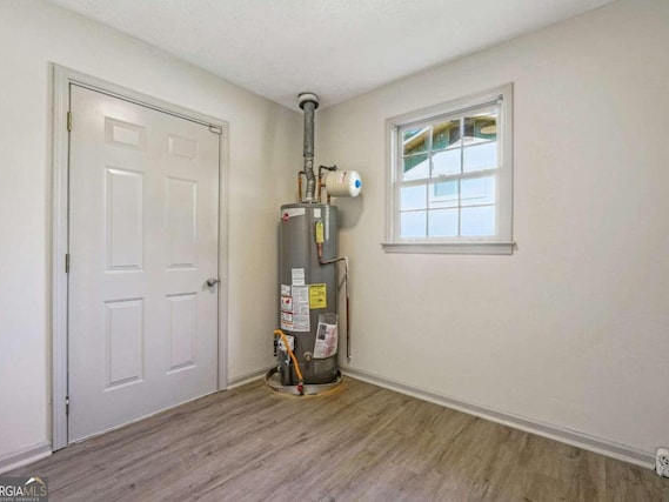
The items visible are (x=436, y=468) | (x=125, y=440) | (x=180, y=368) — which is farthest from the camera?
(x=180, y=368)

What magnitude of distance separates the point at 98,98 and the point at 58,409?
1.89 meters

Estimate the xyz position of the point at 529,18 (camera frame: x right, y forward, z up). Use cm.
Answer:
(121, 192, 143)

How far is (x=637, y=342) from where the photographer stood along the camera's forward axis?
1.70 meters

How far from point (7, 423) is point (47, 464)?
0.30 m

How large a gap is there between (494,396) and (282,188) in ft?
8.28

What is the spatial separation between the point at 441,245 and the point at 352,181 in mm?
920

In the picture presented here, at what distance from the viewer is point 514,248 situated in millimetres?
2108

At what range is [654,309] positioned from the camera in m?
1.65

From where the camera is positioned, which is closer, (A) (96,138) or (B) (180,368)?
(A) (96,138)

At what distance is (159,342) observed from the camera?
93.8 inches

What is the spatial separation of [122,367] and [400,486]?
1883 mm

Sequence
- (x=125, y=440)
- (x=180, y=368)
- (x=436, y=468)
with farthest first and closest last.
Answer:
(x=180, y=368), (x=125, y=440), (x=436, y=468)

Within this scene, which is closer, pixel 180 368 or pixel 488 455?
pixel 488 455

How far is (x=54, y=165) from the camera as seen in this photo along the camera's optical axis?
193cm

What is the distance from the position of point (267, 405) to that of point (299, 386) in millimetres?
279

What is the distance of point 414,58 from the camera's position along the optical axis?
7.78 ft

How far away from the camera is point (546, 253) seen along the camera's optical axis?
1984 mm

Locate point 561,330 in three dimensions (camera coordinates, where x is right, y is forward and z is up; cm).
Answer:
(142, 193, -50)

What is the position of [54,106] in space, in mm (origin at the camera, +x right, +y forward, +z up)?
(-1603, 1927, 832)

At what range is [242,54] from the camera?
93.8 inches

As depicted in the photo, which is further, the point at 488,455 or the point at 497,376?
the point at 497,376

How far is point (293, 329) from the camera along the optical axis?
272 centimetres
